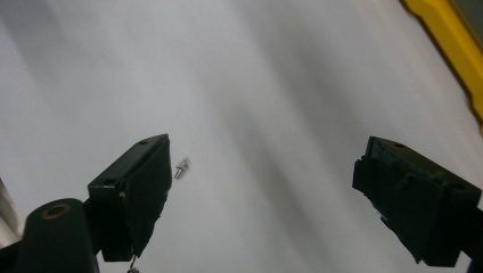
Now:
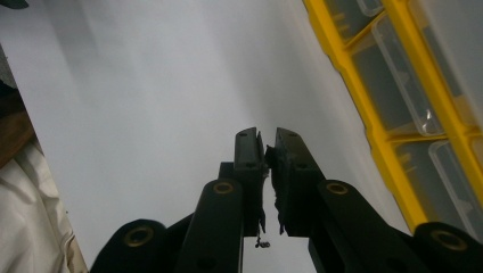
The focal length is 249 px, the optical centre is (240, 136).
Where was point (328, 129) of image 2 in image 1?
[411, 104]
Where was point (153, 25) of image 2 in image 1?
out of view
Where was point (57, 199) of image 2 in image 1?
hidden
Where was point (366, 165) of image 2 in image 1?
[475, 151]
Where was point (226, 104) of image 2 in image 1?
[256, 86]
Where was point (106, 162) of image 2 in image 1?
hidden
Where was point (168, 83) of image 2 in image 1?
[169, 67]
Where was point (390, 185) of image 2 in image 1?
out of view
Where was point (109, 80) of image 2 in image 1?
[86, 73]
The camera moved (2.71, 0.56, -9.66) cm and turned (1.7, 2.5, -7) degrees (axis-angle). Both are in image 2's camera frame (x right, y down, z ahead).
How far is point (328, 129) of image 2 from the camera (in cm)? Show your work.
Match in image 1: (411, 104)
Lens distortion: small
Corrected for the turn = (411, 104) rotated by (-1.7, -2.5, 7) degrees = (397, 132)
Parallax in x = 397 - 328 = 69 px
Pixels from centre = 397 - 240 = 157 px
Depth = (focal length · move right - pixels from centre · move ahead) / parallax = (249 · 2.71 - 157 · (-9.66)) / 69 = (674.79 - (-1516.62)) / 69 = 2191.41 / 69 = 31.8 cm
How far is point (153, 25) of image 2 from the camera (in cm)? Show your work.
Match in image 1: out of view, so can't triangulate
Estimated depth ≈ 31.0 cm
